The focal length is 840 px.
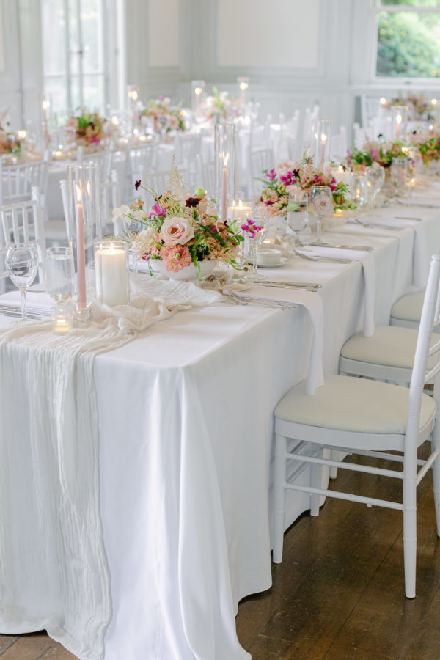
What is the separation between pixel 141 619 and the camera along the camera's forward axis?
2.10 metres

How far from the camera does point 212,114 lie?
8.30 meters

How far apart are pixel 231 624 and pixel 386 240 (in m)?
1.92

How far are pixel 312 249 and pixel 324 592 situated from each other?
4.36 feet

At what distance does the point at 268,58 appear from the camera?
11.3 metres

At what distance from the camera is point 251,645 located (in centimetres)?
227

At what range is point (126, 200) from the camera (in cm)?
652

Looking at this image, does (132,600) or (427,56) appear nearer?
(132,600)

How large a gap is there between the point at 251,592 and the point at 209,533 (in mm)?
511

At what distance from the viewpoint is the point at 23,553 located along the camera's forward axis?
87.9 inches

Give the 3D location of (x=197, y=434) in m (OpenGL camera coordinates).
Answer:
(-0.05, -0.24, -1.94)

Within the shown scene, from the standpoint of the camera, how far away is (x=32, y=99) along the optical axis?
27.7 ft

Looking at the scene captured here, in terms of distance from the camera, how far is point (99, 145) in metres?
6.35

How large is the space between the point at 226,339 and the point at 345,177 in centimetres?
202

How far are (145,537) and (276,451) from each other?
0.59m

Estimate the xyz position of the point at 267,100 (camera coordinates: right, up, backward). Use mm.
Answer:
(644, 3120, -11383)

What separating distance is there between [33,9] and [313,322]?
6847 millimetres

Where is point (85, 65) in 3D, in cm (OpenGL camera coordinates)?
(-154, 302, -954)

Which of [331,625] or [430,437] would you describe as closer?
[331,625]

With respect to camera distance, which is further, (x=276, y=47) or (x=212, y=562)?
(x=276, y=47)

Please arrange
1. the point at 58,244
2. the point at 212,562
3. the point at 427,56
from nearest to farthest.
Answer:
the point at 212,562 → the point at 58,244 → the point at 427,56

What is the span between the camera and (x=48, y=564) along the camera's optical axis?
222 centimetres

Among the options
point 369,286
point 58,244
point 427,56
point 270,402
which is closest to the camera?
point 270,402
